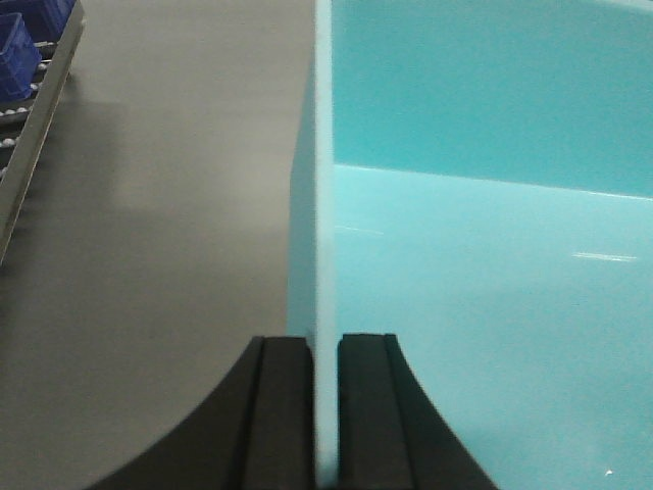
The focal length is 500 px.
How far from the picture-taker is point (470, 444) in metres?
0.203

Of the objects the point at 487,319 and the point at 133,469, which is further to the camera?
the point at 487,319

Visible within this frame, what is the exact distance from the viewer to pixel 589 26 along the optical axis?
0.196m

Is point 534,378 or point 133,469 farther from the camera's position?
point 534,378

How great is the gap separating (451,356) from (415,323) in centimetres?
2.0

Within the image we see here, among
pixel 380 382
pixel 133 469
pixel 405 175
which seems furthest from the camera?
pixel 405 175

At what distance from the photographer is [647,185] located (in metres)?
0.295

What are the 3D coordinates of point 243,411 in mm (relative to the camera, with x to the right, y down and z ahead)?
(-12, 31, 84)

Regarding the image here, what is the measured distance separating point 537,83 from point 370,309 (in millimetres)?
120

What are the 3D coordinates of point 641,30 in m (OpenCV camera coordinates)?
(0.130, -0.076, 0.200)

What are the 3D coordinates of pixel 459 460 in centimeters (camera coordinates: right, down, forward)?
(2.1, 3.3, 7.2)

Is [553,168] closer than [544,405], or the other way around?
[544,405]

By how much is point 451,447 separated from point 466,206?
202 mm

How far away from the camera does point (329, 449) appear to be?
0.078 m

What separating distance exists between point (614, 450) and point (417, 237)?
11.9 centimetres

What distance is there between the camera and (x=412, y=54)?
203mm

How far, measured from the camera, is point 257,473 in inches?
2.89

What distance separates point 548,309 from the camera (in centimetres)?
22.9

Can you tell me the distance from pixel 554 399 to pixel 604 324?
47mm

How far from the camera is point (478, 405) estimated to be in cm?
20.7

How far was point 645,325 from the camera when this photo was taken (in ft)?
0.779

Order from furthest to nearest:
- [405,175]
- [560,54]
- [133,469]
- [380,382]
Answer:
[405,175] → [560,54] → [380,382] → [133,469]

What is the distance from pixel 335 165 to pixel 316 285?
0.623ft
